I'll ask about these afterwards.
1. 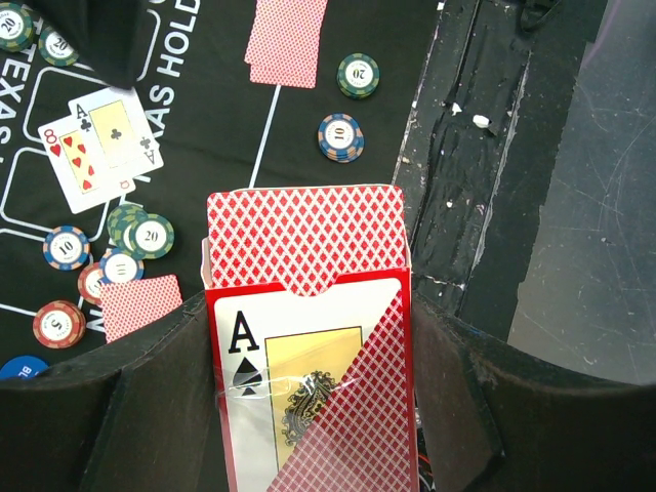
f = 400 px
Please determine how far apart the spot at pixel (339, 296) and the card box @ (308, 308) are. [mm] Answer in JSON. {"answer_mm": 11}
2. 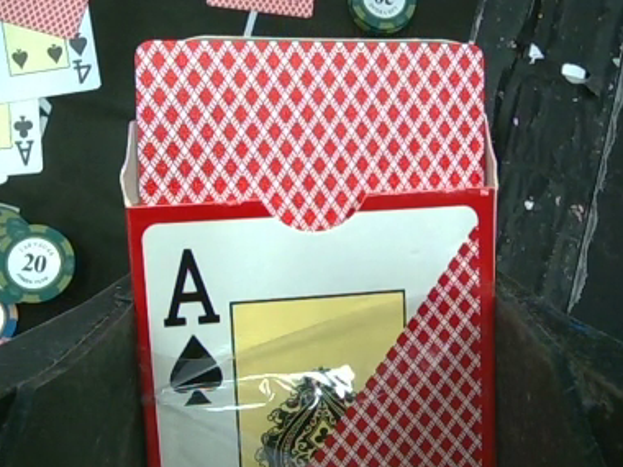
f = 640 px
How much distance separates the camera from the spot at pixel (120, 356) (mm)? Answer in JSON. {"answer_mm": 100}
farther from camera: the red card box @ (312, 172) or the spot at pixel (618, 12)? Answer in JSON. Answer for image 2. {"answer": "spot at pixel (618, 12)"}
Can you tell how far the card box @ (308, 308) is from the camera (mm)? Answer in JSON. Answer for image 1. {"answer_mm": 131}
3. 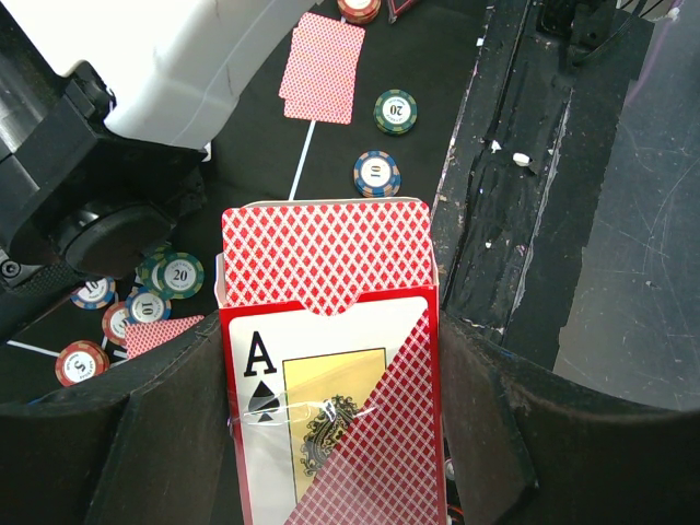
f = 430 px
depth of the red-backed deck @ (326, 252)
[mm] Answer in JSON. {"answer_mm": 131}
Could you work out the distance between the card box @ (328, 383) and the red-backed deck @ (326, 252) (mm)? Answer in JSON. {"answer_mm": 40}
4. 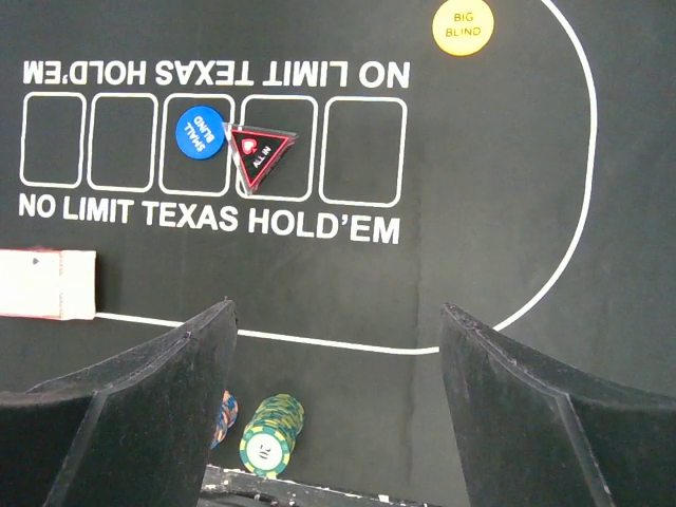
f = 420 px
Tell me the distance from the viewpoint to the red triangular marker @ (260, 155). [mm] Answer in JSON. {"answer_mm": 372}
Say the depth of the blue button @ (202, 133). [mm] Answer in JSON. {"answer_mm": 385}
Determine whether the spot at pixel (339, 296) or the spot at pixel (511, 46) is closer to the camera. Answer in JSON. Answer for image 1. {"answer": "spot at pixel (339, 296)"}
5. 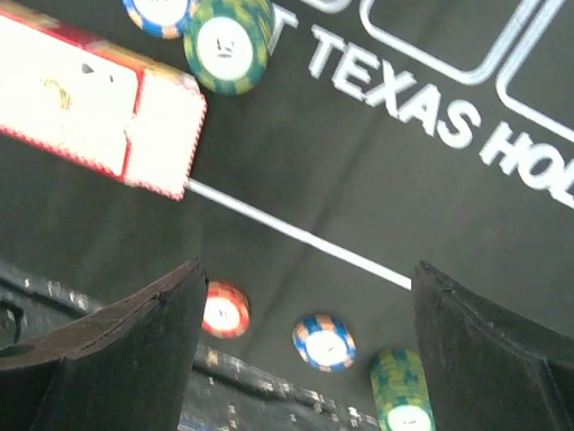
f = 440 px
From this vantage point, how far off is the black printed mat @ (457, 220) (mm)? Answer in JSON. {"answer_mm": 258}
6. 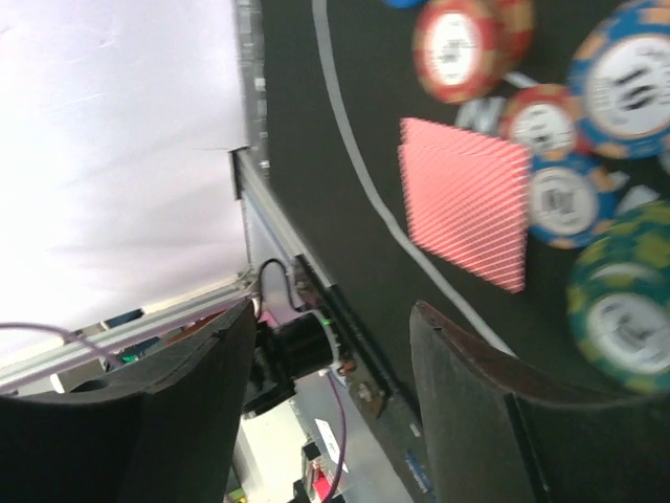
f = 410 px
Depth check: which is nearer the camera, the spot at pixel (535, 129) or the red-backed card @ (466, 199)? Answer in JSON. {"answer": "spot at pixel (535, 129)"}
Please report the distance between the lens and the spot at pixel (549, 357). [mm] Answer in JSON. {"answer_mm": 195}
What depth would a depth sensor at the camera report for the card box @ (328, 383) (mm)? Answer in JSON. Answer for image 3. {"answer_mm": 129}
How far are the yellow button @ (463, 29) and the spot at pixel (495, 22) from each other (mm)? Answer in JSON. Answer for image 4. {"answer_mm": 27}
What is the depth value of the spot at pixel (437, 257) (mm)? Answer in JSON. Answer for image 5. {"answer_mm": 272}
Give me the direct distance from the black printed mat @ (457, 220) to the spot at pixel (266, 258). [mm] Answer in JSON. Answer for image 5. {"answer_mm": 124}
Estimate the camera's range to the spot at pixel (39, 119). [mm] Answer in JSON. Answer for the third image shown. {"answer_mm": 125}
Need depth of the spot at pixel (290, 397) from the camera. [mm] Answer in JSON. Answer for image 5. {"answer_mm": 377}
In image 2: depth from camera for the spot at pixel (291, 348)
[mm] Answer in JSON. {"answer_mm": 111}
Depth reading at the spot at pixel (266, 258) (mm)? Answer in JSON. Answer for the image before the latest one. {"answer_mm": 294}
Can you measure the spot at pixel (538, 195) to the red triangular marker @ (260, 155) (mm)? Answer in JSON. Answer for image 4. {"answer_mm": 241}
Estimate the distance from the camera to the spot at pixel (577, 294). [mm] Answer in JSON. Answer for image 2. {"answer_mm": 389}
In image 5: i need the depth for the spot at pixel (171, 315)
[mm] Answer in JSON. {"answer_mm": 115}
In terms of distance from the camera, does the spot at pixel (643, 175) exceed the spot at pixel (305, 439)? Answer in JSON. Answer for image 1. {"answer": true}
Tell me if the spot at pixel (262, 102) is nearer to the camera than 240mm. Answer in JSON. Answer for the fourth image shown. {"answer": false}
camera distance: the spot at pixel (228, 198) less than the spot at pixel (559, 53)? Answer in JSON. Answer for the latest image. {"answer": false}
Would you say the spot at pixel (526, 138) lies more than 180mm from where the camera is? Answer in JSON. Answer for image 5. {"answer": true}
